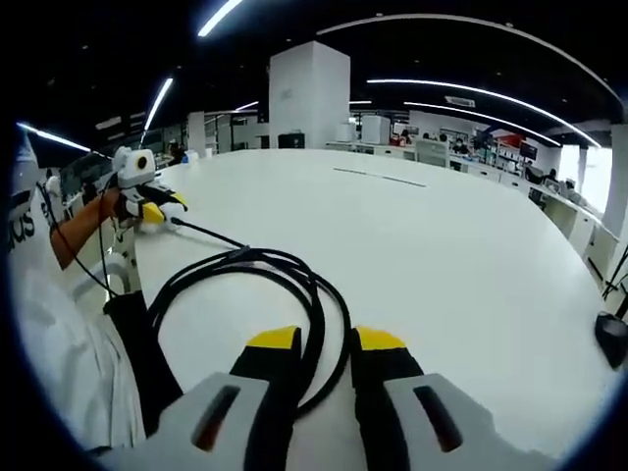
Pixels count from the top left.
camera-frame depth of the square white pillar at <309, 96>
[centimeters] About 264.9 cm.
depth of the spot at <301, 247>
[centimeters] About 21.7 cm.
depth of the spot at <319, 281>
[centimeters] About 16.6 cm.
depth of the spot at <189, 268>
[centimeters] About 17.2 cm.
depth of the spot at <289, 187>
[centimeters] About 43.3 cm.
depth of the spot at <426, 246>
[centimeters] About 22.0 cm.
